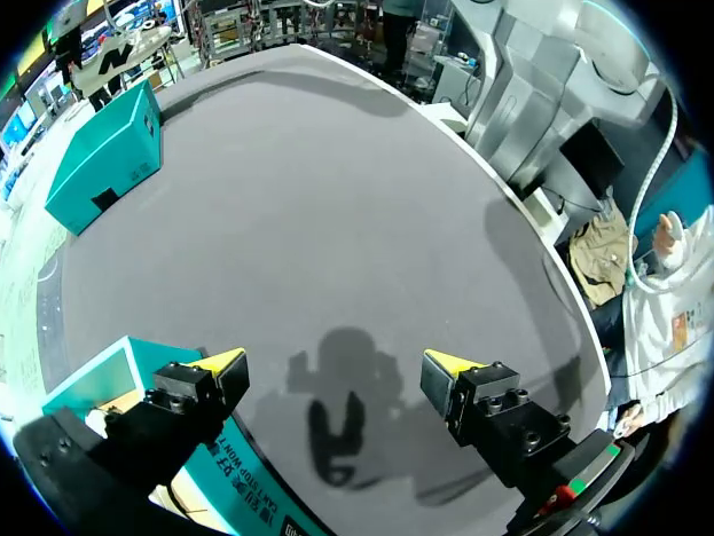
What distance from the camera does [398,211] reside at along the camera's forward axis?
373mm

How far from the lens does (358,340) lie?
0.954 feet

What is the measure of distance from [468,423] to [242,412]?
27.5cm

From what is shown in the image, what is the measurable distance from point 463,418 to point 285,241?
0.31m

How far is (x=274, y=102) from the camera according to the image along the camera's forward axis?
18.40 inches

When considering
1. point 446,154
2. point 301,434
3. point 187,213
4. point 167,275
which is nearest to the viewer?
point 301,434

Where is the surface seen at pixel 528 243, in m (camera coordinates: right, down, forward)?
(0.343, -0.048, 0.393)

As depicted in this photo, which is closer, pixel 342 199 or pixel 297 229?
pixel 297 229

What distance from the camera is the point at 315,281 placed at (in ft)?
1.03

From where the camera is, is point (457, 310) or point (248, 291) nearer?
point (248, 291)

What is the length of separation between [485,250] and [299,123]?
44.0 cm

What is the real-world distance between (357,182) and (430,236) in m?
0.15

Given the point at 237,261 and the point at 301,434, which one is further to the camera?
the point at 237,261

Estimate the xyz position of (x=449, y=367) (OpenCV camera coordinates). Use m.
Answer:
(0.040, 0.043, 0.093)

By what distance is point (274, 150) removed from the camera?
1.303 feet

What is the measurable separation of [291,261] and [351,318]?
110 mm

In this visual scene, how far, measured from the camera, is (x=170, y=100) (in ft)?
1.56

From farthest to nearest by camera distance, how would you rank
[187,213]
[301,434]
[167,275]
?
[187,213] → [167,275] → [301,434]

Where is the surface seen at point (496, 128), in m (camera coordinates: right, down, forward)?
(0.447, -0.436, 0.579)

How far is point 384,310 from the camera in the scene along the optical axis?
30.9cm

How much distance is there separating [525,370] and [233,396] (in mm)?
405

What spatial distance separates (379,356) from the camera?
28.6cm

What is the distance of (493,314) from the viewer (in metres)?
0.33
